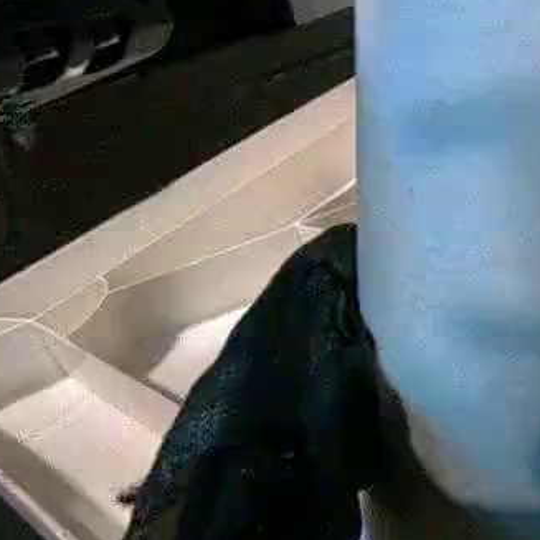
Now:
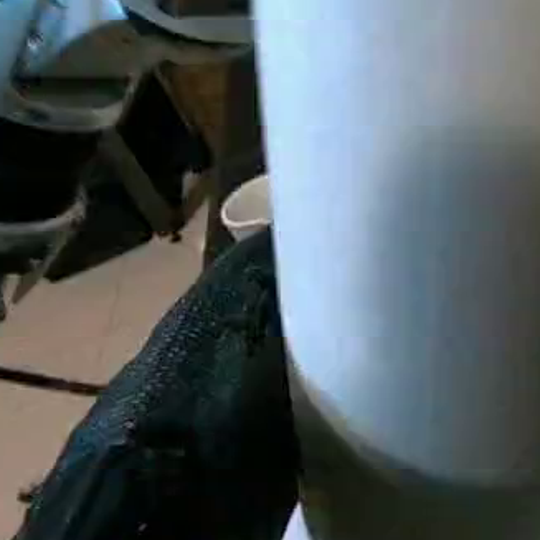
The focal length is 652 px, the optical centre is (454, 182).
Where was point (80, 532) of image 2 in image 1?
on the gripper
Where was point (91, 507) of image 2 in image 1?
on the gripper
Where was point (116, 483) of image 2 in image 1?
on the gripper
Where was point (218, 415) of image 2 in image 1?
on the gripper
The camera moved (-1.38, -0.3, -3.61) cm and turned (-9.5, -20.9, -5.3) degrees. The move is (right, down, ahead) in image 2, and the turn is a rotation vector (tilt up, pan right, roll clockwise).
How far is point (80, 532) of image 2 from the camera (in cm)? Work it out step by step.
Match in image 1: it moves with the camera, so can't triangulate
Depth ≈ 5.0 cm
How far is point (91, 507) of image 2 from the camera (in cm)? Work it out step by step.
Match in image 1: it moves with the camera, so can't triangulate
Depth ≈ 5.1 cm
